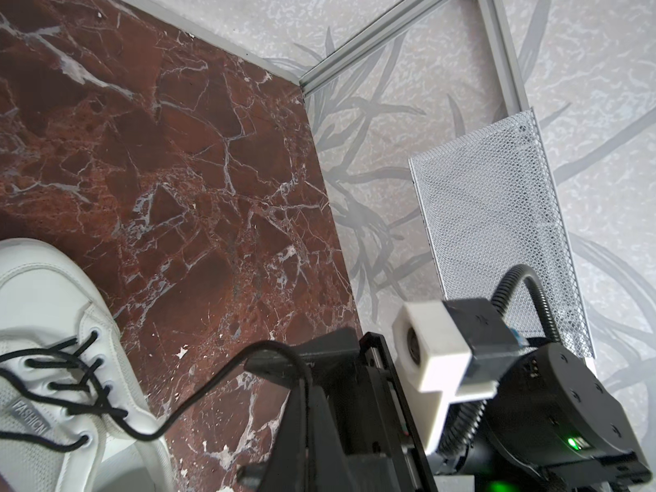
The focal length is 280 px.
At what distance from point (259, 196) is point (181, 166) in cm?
13.2

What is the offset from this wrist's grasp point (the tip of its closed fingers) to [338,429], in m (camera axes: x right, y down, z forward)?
(0.015, 0.071, 0.104)

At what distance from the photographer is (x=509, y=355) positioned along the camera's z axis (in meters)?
0.129

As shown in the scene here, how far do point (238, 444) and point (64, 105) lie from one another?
0.393m

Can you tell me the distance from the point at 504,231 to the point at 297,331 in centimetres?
40.5

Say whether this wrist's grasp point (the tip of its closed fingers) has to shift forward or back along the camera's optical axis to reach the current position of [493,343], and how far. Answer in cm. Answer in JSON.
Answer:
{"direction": "forward", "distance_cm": 3.5}

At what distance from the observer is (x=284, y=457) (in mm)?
64

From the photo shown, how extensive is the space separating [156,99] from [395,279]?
56.3 centimetres

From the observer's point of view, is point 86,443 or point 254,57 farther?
point 254,57

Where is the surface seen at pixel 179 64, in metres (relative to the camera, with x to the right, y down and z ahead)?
(-0.205, -0.233, 0.364)

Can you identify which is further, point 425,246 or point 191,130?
point 425,246

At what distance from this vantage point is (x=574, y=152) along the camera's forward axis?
0.485 meters

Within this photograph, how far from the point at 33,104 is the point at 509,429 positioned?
446 millimetres

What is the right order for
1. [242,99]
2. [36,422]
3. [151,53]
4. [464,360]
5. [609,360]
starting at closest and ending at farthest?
[464,360]
[36,422]
[151,53]
[242,99]
[609,360]

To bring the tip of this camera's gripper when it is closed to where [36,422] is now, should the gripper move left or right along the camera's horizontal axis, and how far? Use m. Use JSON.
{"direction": "left", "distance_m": 0.176}

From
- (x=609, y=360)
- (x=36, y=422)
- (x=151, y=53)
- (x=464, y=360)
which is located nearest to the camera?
(x=464, y=360)

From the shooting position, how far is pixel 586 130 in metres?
0.474

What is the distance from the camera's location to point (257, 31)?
1.614 feet

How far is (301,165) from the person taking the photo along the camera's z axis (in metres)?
0.570

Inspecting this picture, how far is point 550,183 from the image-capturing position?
0.403 m

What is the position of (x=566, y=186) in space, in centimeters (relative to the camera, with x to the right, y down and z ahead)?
(39.9, -9.4, 49.8)

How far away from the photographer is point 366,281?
2.326 ft

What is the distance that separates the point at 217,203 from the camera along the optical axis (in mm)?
376

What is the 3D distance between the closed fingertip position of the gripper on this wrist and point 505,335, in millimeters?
98

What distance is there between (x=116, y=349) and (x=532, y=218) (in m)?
0.600

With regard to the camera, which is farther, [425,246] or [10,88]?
[425,246]

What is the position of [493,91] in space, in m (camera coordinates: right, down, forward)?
(0.297, -0.261, 0.524)
